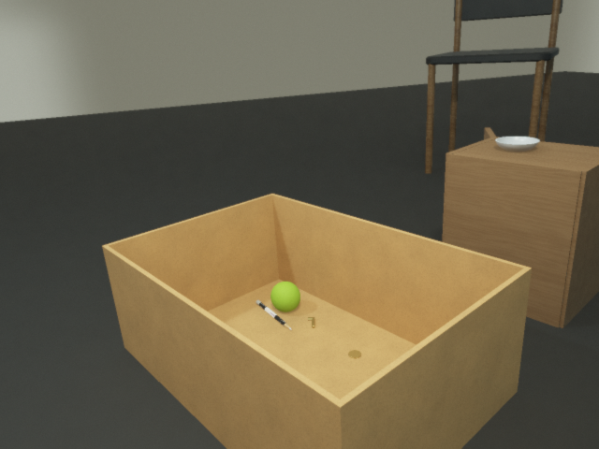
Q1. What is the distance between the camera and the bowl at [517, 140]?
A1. 103.3cm

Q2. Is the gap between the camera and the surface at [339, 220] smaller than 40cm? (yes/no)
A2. No

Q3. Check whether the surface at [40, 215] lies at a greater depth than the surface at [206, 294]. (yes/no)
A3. Yes

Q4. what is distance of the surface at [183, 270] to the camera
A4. 101.2cm

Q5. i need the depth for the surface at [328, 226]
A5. 100.8cm

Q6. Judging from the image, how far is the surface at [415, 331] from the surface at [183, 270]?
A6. 47.7cm

